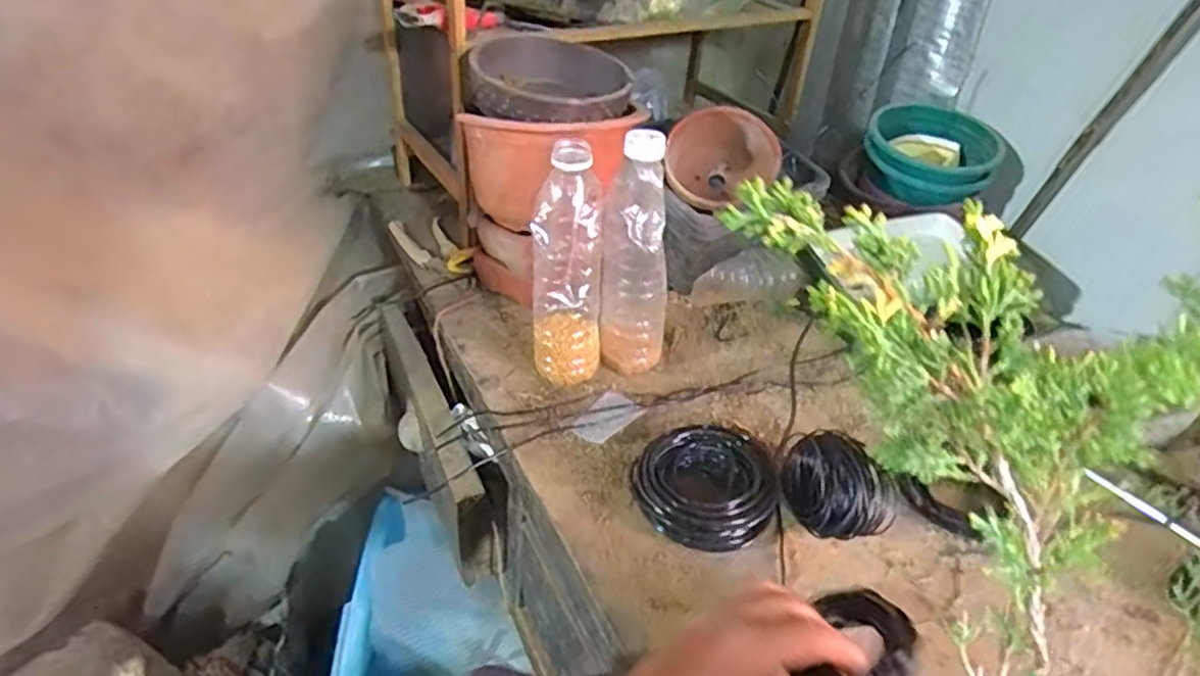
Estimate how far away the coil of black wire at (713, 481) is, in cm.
51.3
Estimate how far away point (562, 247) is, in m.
0.561
